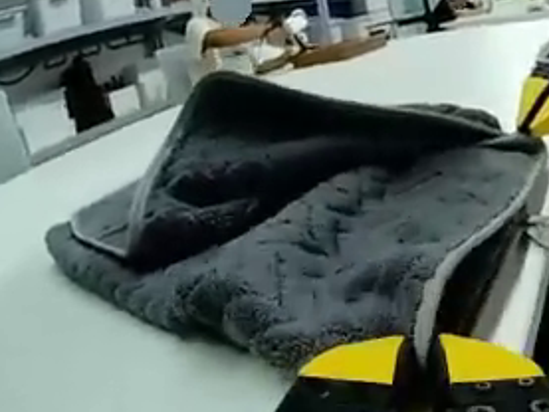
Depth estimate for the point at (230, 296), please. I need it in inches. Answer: 7.1 inches
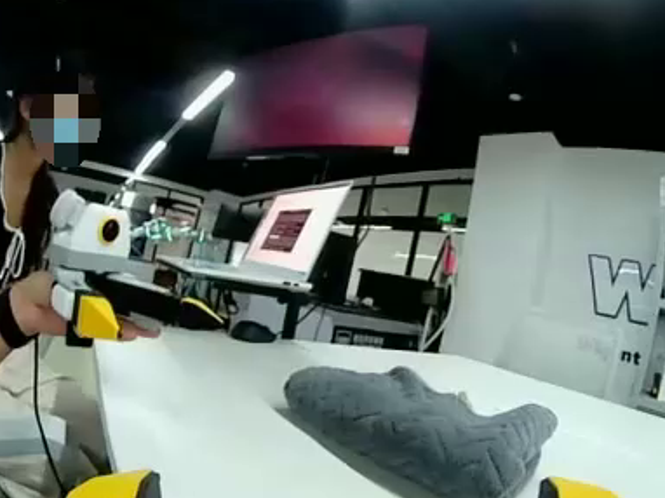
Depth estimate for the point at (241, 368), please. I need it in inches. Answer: 19.2 inches
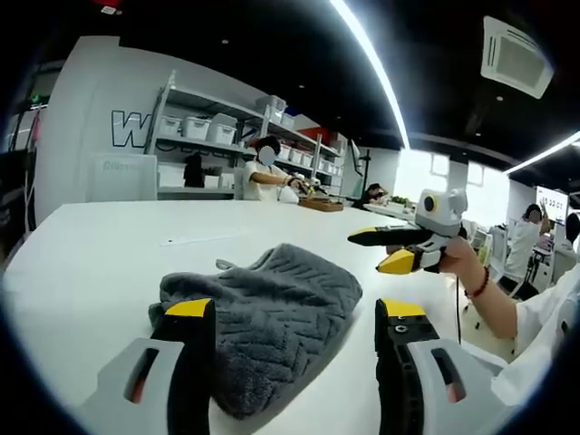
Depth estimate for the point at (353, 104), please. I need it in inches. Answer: 130.0 inches
